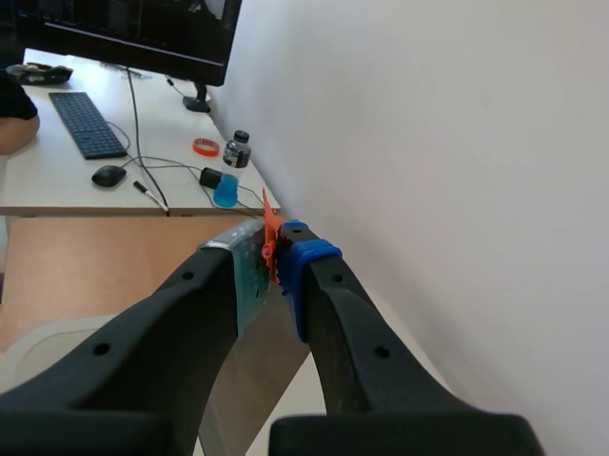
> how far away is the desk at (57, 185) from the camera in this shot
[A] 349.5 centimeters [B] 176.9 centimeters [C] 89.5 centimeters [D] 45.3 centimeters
C
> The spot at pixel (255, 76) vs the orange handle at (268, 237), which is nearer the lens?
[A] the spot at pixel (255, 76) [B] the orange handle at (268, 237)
B
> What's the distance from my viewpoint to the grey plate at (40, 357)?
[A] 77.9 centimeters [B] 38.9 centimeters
B
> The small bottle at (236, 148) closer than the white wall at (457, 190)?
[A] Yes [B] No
B
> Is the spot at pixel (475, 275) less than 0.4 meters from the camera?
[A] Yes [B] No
B
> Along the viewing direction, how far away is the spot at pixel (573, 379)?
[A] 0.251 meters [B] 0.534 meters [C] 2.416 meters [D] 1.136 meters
B
